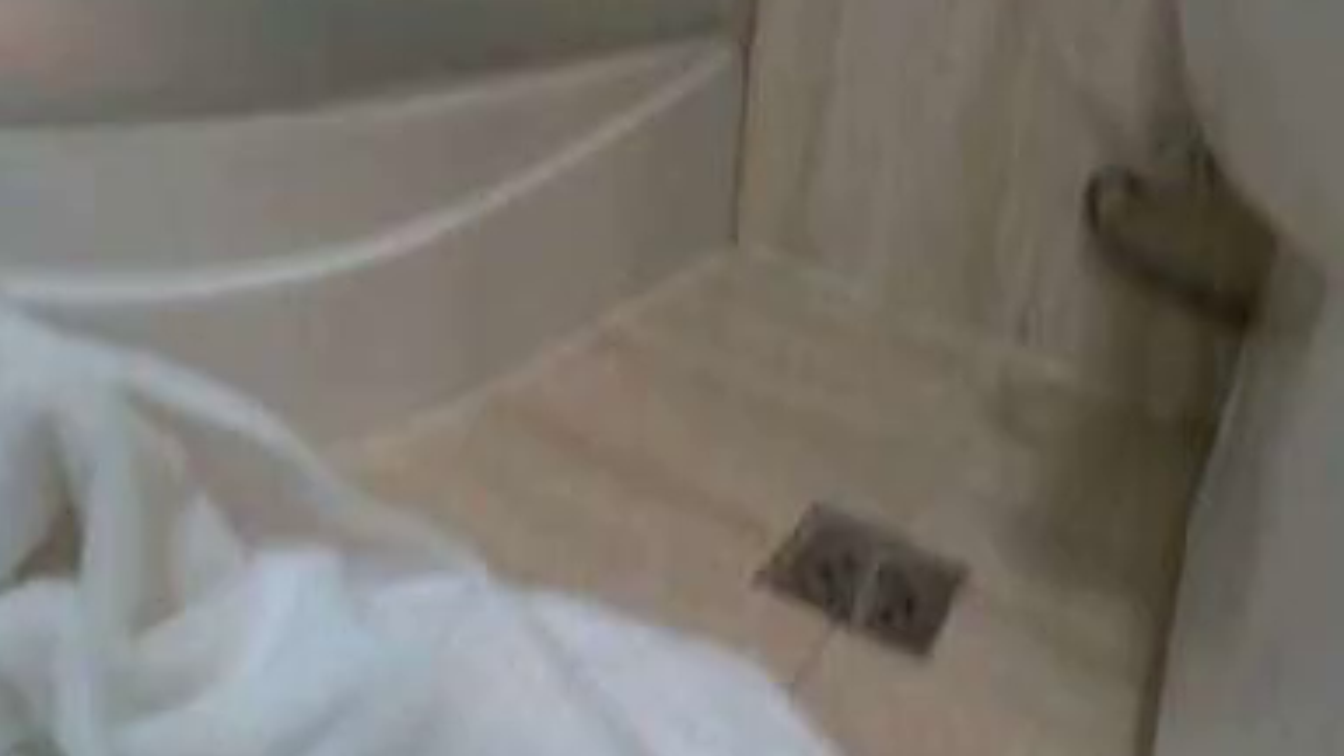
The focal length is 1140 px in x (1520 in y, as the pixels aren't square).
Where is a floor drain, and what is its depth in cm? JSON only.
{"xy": [841, 565], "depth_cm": 68.3}
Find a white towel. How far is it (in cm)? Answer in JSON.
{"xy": [71, 715], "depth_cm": 38.2}
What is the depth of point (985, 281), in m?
0.953
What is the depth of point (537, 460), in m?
0.706
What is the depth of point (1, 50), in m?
0.504
